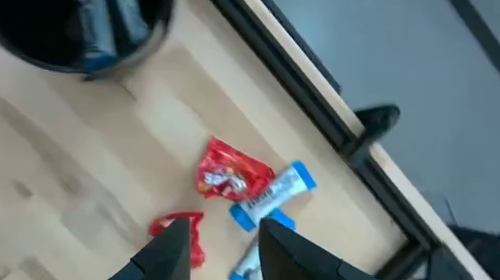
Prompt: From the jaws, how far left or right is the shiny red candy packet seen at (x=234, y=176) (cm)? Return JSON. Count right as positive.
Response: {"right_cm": 2.4}

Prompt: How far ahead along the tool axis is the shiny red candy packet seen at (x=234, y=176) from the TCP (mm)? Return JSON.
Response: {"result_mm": 235}

